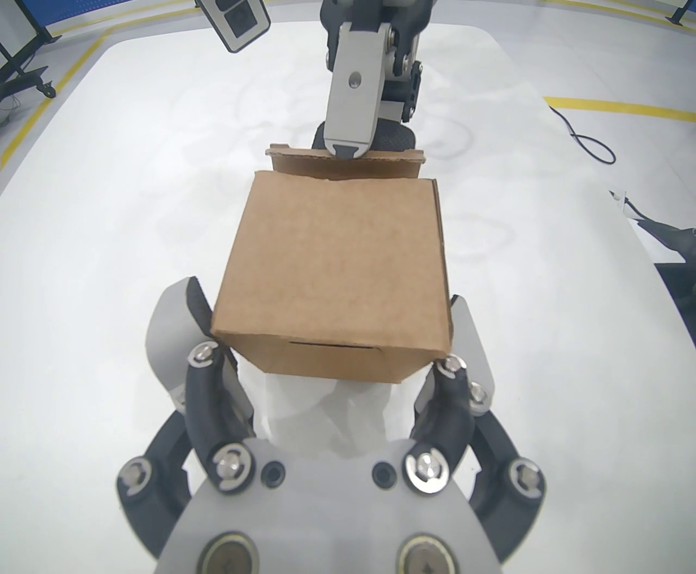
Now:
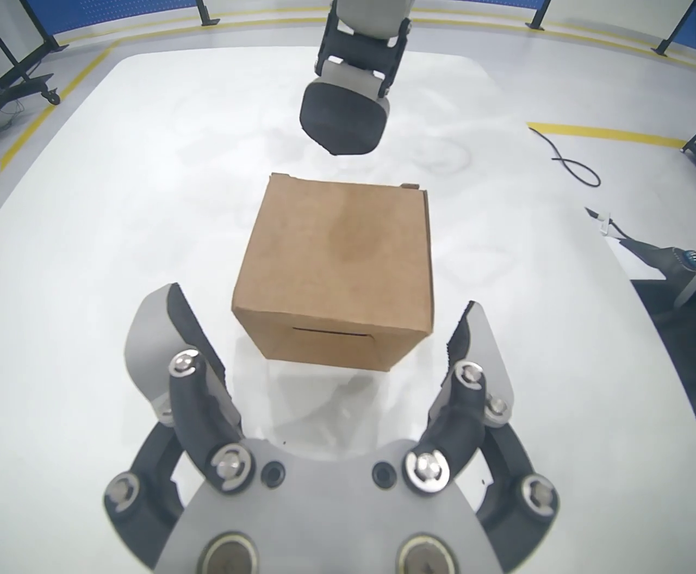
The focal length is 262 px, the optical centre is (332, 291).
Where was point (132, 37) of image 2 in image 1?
[125, 23]
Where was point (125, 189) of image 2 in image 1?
[115, 187]
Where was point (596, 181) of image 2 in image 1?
[611, 158]
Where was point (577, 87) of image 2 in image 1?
[590, 58]
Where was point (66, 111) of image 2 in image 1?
[61, 104]
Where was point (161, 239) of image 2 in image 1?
[153, 241]
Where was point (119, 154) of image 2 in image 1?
[108, 148]
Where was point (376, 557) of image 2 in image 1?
on the gripper
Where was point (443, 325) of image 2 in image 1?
hidden
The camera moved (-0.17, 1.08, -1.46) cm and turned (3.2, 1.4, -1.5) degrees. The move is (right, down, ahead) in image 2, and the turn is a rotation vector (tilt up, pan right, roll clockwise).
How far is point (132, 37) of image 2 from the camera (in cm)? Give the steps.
Match in image 1: (125, 23)
Lens distortion: too large to triangulate
Depth ≈ 206.0 cm
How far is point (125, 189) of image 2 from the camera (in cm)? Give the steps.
Match in image 1: (115, 187)
Lens distortion: too large to triangulate
Depth ≈ 24.3 cm
